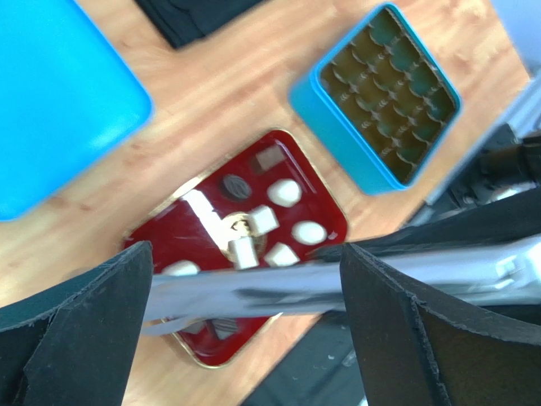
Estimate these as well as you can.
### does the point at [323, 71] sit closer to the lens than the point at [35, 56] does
No.

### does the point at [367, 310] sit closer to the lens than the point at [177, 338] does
Yes.

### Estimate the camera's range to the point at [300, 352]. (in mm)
423

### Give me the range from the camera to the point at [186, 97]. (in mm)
395

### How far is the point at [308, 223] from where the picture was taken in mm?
435

